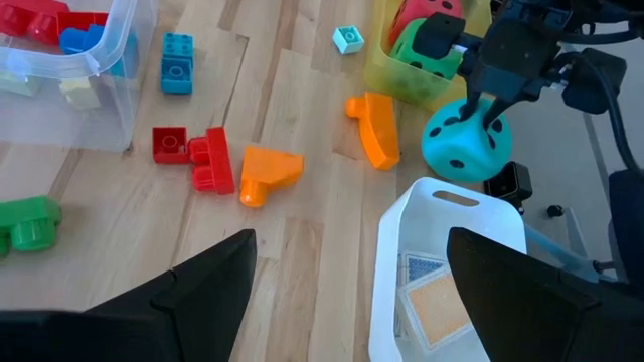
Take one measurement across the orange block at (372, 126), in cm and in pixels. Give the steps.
Physical size ≈ 10.1 cm
Opposite edges: (367, 91), (378, 168)
Size in the image = sqrt((378 - 367)^2 + (168 - 91)^2) = 78 px
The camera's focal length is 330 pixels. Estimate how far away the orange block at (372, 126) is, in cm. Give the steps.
Depth = focal length * physical size / size in the image = 330 * 10.1 / 78 = 42.7 cm
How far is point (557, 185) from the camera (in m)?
1.801
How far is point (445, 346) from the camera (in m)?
0.312
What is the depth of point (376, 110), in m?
0.413
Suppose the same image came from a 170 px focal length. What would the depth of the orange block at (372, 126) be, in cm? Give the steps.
Depth = focal length * physical size / size in the image = 170 * 10.1 / 78 = 22.0 cm
